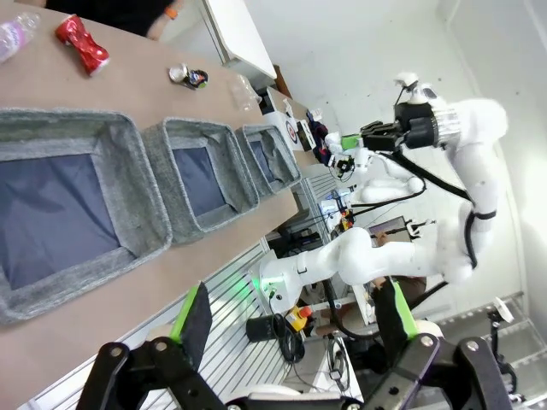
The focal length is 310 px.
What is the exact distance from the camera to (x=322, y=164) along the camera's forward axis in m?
2.556

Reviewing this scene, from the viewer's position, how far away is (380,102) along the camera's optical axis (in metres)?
3.308

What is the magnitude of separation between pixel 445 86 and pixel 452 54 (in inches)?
16.43

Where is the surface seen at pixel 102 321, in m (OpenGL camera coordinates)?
(-0.245, -0.159, -0.373)

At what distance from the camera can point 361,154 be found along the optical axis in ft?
6.415

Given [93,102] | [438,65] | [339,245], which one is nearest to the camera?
[93,102]

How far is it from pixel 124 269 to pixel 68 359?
149 millimetres

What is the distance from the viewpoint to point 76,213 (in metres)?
0.385

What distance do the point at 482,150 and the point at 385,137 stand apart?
212mm

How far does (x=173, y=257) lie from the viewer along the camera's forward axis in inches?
21.83

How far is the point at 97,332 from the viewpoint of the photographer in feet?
1.174

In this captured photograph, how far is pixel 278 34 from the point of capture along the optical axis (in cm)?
297.6

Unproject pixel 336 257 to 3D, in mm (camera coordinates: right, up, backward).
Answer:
(201, -158, -996)

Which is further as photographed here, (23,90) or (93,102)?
(93,102)

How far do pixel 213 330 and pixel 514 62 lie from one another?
2888 millimetres

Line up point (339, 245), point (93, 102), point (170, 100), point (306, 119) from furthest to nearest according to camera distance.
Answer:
point (306, 119) → point (339, 245) → point (170, 100) → point (93, 102)

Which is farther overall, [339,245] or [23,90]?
[339,245]

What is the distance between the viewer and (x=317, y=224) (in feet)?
6.740

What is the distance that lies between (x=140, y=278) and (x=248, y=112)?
801 mm

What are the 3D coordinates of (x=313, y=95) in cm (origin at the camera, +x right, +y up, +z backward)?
(46.4, 138.7, -358.4)

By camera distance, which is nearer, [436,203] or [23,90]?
[23,90]

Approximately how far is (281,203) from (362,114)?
2.741 m

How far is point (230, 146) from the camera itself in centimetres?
76.5
